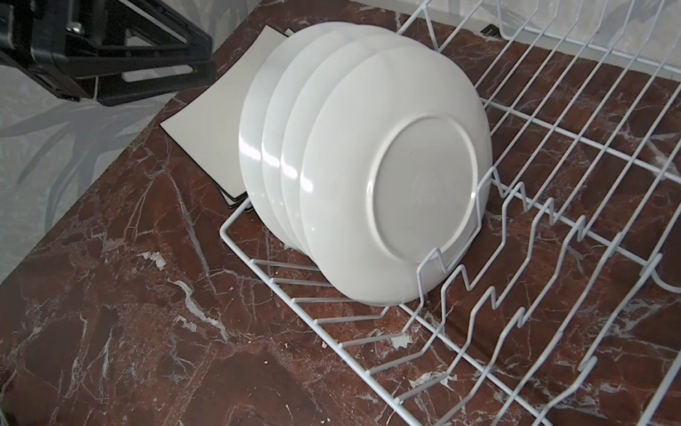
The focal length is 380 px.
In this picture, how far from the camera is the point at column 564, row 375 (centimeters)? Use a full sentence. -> The point at column 564, row 375 has a depth from the camera of 28 centimeters.
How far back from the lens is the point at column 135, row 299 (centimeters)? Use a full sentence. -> From the viewpoint of this photo, the point at column 135, row 299 is 49 centimeters away.
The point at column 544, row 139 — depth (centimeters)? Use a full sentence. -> The camera sees the point at column 544, row 139 at a depth of 38 centimeters.
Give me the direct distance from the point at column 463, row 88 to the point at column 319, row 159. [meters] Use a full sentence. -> distance from the point at column 463, row 88 to the point at column 319, row 159 is roughly 0.14 meters
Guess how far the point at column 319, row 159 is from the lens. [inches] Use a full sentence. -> From the lens, the point at column 319, row 159 is about 10 inches away.
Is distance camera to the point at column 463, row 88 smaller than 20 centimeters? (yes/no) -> no
